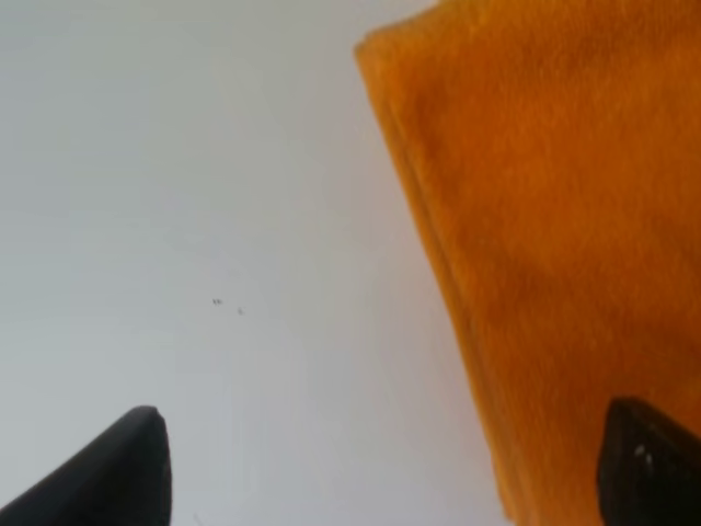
Measured point to point, the towel seen at (559, 230) and pixel (156, 79) are 14.8 cm apart.
Measured point to point, pixel (408, 347) and pixel (542, 504) are 5.8 cm apart.
Measured point to point, pixel (68, 175) and pixel (426, 447) are 15.7 cm apart.
Measured point to point, pixel (88, 88) and pixel (48, 122) are 1.9 cm apart.
When pixel (68, 175) and the towel seen at (559, 230) are compared by camera distance, the farther is pixel (68, 175).
The offset in depth of pixel (88, 88) relative to pixel (408, 347) is 3.5 cm.
